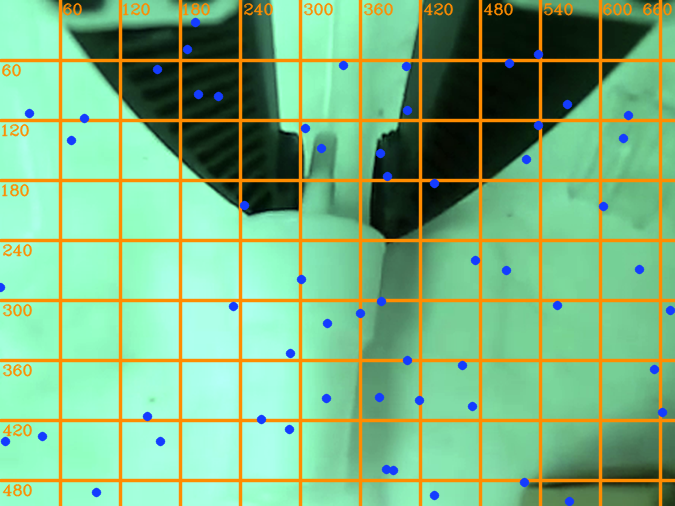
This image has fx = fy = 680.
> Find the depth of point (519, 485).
Its depth is about 5.2 inches.
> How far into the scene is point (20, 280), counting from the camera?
5.4 inches or so.
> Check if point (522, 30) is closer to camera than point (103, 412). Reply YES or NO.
YES.
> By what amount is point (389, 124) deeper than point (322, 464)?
Something like 1.2 inches.
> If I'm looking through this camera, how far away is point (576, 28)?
The camera is 3.4 inches from point (576, 28).
